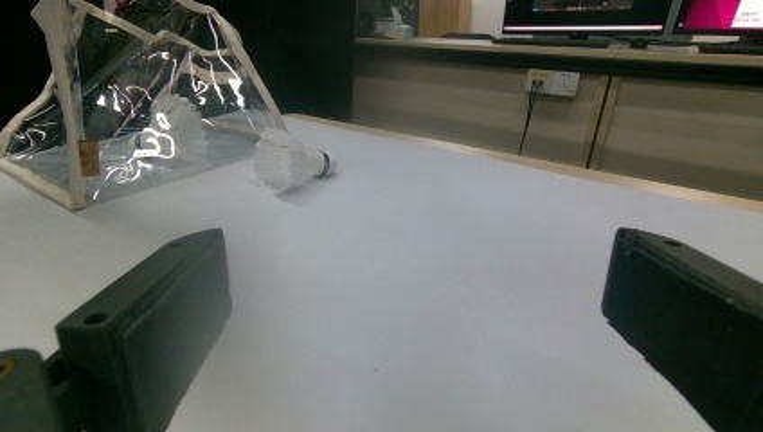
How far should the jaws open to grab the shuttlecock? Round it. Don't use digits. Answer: six centimetres
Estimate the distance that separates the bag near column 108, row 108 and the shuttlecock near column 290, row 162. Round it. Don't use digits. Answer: seventeen centimetres
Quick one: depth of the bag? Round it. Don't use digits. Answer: thirty-five centimetres
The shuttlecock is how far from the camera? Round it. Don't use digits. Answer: thirty-five centimetres
